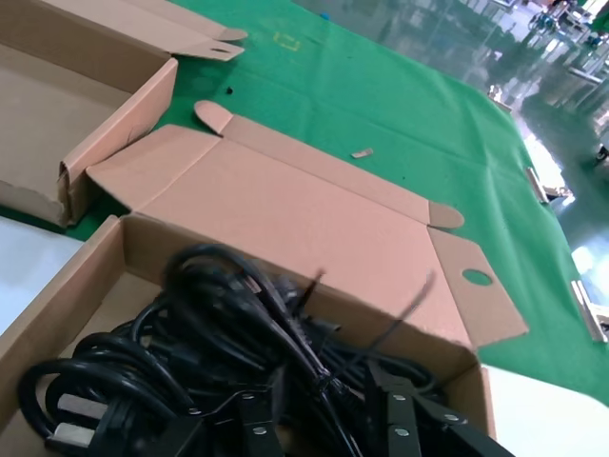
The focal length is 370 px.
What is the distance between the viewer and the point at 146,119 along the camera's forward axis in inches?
12.44

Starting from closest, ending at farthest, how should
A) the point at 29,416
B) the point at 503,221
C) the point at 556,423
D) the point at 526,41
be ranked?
the point at 29,416 → the point at 556,423 → the point at 503,221 → the point at 526,41

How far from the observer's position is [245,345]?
18.1cm

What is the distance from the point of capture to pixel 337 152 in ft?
1.41

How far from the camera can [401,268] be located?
0.29 meters

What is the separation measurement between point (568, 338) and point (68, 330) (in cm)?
43.6

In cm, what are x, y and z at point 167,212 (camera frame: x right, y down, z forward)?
(-8.7, -1.1, 23.4)

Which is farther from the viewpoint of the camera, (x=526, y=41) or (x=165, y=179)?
(x=526, y=41)

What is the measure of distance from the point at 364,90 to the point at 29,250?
1.528ft

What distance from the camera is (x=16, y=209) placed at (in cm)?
24.2

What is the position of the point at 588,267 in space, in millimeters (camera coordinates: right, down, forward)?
(1637, 210, 2140)

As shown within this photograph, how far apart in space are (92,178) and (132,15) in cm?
29.7

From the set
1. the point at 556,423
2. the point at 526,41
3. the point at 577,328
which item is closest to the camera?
the point at 556,423

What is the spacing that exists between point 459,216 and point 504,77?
402.0 centimetres

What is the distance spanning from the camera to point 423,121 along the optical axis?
0.56m

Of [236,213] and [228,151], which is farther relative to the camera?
[228,151]

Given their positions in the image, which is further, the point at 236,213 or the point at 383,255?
the point at 383,255

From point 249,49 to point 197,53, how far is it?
0.17 meters

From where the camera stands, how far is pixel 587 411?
0.31 meters

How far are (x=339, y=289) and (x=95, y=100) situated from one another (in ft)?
0.95

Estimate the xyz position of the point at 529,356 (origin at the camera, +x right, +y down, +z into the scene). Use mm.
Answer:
(206, 116, 341)

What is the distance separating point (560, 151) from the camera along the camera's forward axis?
10.101 feet

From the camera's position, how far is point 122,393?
0.15 meters
